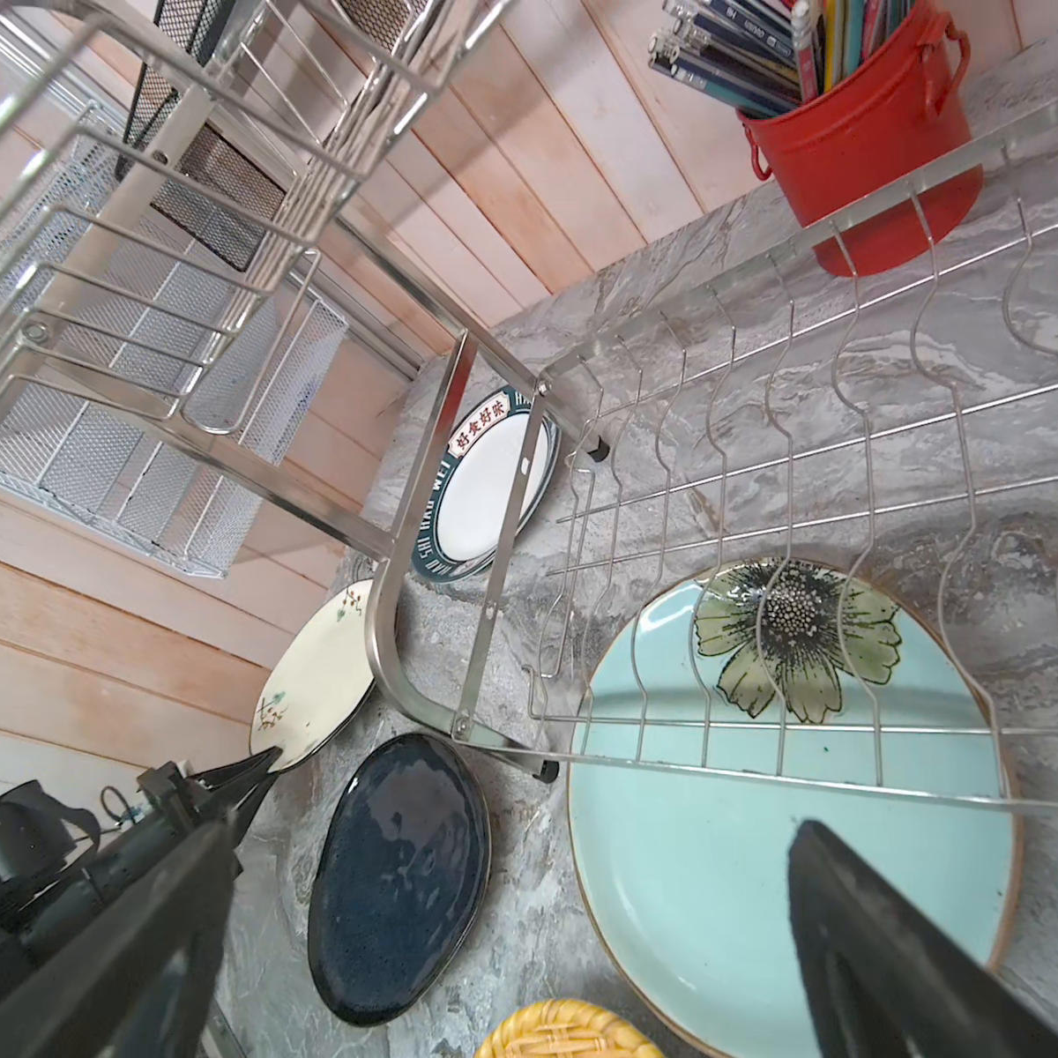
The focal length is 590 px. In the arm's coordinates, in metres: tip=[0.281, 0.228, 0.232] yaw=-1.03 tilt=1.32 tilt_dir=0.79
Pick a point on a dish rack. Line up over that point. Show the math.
Dish rack: pixel (1027, 465)
Going straight down, the gripper lands at: (930, 984)
Gap right in the picture ≈ 0.117 m
Gap up in the picture ≈ 0.163 m
Picture right, in the arm's axes = (cos(yaw), sin(yaw)) = (cos(-1.03), sin(-1.03)) = (0.515, -0.857)
Picture up, in the arm's axes = (-sin(yaw), cos(yaw)) = (0.857, 0.515)
Move = gap right × picture right + gap up × picture up = 0.117 × (0.515, -0.857) + 0.163 × (0.857, 0.515) = (0.200, -0.016) m
Goal = tip + move = (0.281, 0.228) + (0.200, -0.016) = (0.481, 0.212) m
Distance to move = √(0.200² + (-0.016)²) = 0.201 m
Lined up before moving (within 0.02 m)? 0.201 ≥ 0.02, so no
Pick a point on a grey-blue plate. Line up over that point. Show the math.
Grey-blue plate: pixel (404, 861)
Going straight down, the gripper lands at: (930, 984)
Gap right in the picture ≈ -0.298 m
Gap up in the picture ≈ 0.091 m
Picture right, in the arm's axes = (cos(yaw), sin(yaw)) = (cos(-1.03), sin(-1.03)) = (0.515, -0.857)
Picture up, in the arm's axes = (-sin(yaw), cos(yaw)) = (0.857, 0.515)
Move = gap right × picture right + gap up × picture up = -0.298 × (0.515, -0.857) + 0.091 × (0.857, 0.515) = (-0.075, 0.302) m
Goal = tip + move = (0.281, 0.228) + (-0.075, 0.302) = (0.206, 0.530) m
Distance to move = √((-0.075)² + 0.302²) = 0.311 m
Lined up before moving (within 0.02 m)? 0.311 ≥ 0.02, so no
